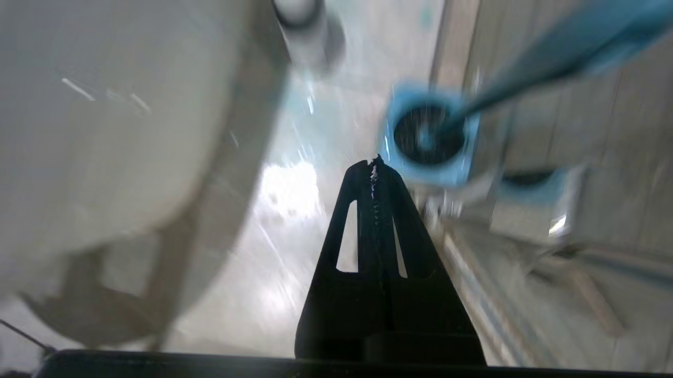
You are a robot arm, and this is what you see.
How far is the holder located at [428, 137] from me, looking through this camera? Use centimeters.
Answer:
37.0 cm
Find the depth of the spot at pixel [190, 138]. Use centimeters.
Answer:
52.9 cm
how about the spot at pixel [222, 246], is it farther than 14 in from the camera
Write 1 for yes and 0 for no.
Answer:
1
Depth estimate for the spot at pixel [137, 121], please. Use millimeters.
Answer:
531 mm
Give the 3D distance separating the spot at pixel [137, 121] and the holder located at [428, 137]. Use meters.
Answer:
0.451 m
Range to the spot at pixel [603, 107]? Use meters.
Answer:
0.535 m
